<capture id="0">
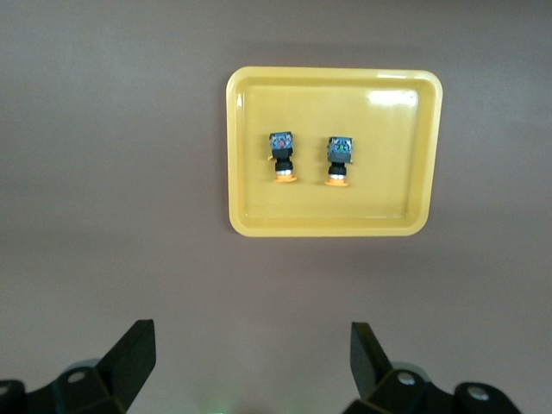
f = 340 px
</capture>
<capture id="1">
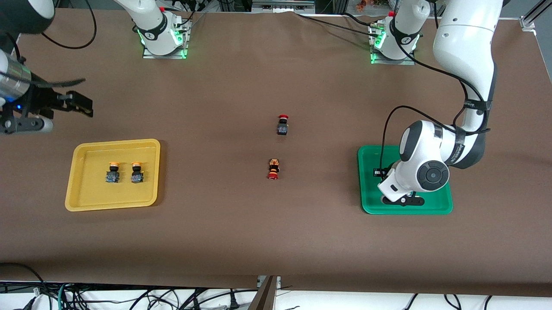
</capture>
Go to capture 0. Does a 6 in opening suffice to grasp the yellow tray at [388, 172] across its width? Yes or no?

No.

